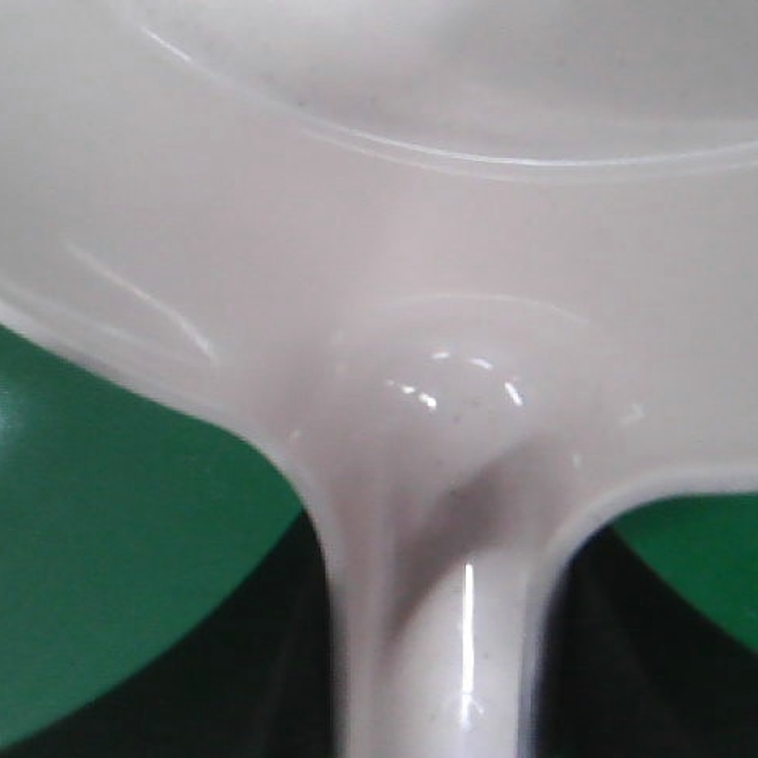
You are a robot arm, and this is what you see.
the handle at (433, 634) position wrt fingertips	left by 2 millimetres; down by 3 millimetres; back by 17 millimetres
